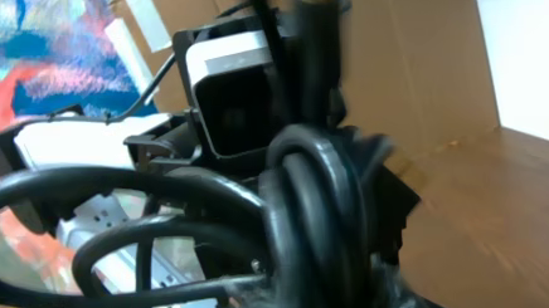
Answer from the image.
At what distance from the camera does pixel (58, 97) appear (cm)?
89.6 cm
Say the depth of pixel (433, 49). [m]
0.983 m
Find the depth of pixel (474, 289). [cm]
57.8 cm
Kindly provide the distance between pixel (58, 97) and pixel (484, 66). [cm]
100.6 cm
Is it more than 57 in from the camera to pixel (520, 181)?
no
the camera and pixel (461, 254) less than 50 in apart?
yes
